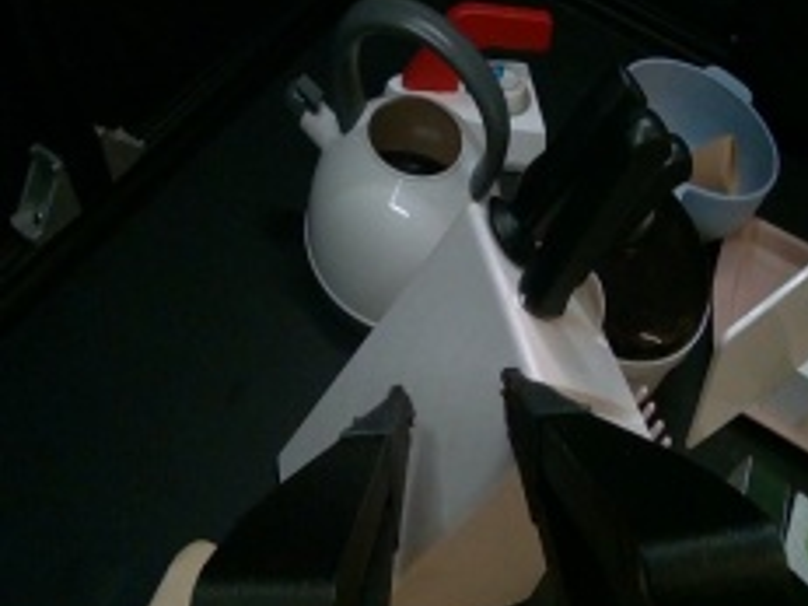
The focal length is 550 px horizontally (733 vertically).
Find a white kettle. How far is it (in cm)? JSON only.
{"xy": [386, 187], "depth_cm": 29.5}
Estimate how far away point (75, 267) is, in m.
0.31
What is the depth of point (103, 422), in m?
0.28
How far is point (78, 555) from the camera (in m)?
0.25
